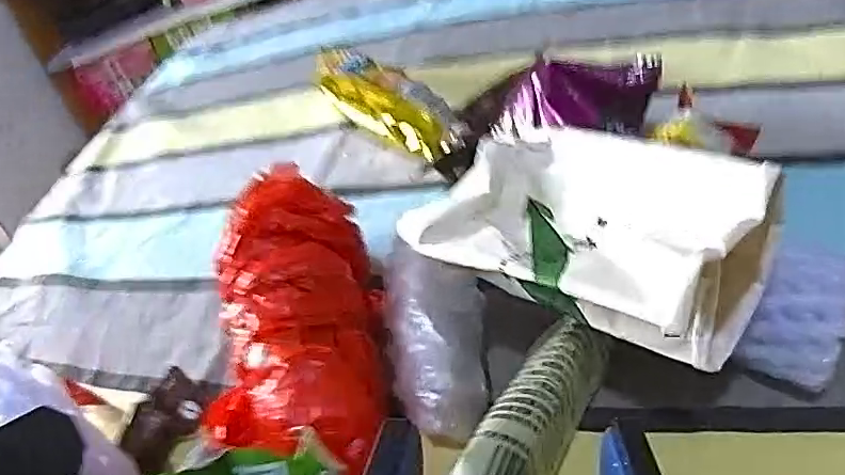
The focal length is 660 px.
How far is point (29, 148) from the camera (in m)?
1.093
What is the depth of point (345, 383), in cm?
16.0
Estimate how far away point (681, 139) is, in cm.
19.5
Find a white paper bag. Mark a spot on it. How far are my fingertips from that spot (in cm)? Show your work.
Where the fingertips would meet: pixel (510, 458), depth ≈ 12.9 cm
White paper bag: pixel (659, 240), depth ≈ 12.8 cm
Ahead = object depth - fingertip depth = 12.8 - 12.9 = -0.1 cm
Right of the fingertips ≈ 2.9 cm
Down from the fingertips ≈ -4.4 cm
Total distance = √(ahead² + right² + down²) = √((-0.1)² + 2.9² + (-4.4)²) = 5.3 cm
